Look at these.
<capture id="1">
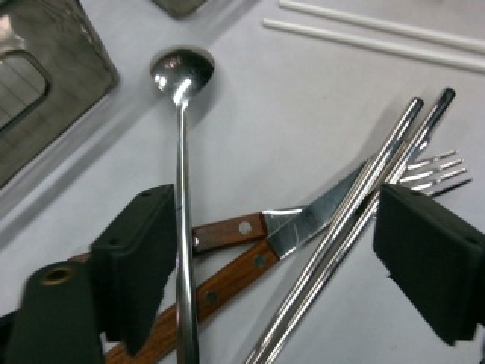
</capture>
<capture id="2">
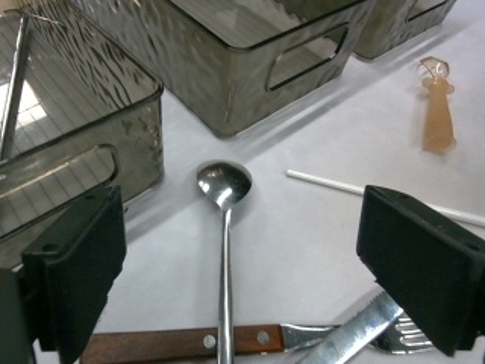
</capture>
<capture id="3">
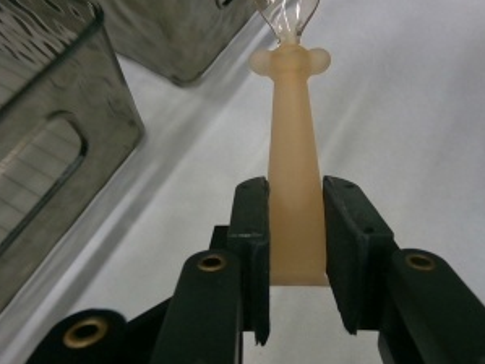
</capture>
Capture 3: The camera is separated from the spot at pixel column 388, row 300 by 6.9cm.
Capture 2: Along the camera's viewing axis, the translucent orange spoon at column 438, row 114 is 27.8cm out.
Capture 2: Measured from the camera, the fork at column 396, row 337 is 18.1cm away.
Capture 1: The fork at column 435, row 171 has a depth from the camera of 18.1cm.
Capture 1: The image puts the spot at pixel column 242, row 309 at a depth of 16.0cm.
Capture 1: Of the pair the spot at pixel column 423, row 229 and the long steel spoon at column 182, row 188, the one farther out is the long steel spoon at column 182, row 188.
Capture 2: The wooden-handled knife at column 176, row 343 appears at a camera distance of 15.8cm.
